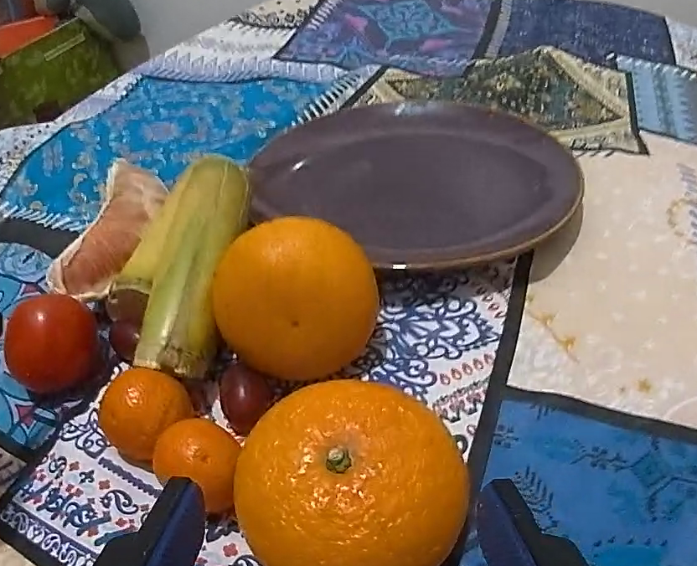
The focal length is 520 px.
range to the table at (689, 278) (inches) = 8.8
the red tomato at (52, 341) range from camera (inches) = 7.9
the purple plate at (420, 186) z-depth (inches) = 11.6
the pomelo wedge at (111, 228) distance from viewpoint (inches) = 10.1
est. distance the pomelo wedge at (111, 228) to the table at (689, 278) (inches) = 11.9
the spot at pixel (280, 440) depth from viewpoint (inches) = 5.2
